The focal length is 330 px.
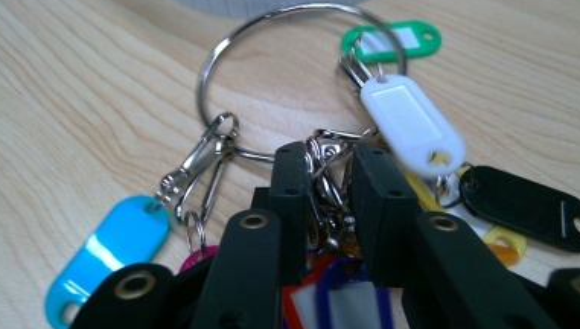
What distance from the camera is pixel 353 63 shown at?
0.144 meters

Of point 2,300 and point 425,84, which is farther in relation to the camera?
point 425,84

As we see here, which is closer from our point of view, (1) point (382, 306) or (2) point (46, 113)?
(1) point (382, 306)

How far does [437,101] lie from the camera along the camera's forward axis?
13.7 cm

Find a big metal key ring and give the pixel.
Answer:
(207, 69)

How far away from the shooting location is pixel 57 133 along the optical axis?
0.466ft

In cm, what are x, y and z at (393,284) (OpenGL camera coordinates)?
(2.4, -2.8, -7.7)

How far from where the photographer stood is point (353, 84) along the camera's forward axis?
0.465 ft

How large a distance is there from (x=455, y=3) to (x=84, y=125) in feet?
0.609

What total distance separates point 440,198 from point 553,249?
0.130 ft

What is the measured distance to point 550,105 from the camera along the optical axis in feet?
0.436

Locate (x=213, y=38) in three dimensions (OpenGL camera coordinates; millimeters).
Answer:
(-37, 62, -162)

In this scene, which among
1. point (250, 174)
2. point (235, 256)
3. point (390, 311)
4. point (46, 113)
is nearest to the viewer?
point (235, 256)

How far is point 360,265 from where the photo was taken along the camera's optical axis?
0.094m

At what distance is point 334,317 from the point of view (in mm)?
103

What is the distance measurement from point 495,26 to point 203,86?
14.2 centimetres

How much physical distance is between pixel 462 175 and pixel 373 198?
5.6 centimetres

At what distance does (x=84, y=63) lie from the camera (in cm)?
16.0
